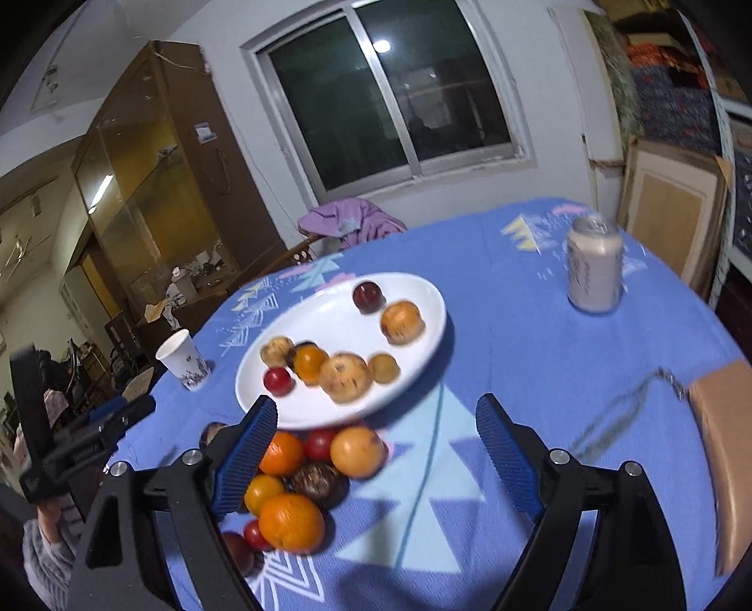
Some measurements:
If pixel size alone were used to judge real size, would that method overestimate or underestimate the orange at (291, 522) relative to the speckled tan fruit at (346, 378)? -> overestimate
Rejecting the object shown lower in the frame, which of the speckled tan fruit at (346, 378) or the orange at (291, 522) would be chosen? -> the speckled tan fruit
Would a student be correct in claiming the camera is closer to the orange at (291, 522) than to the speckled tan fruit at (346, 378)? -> yes
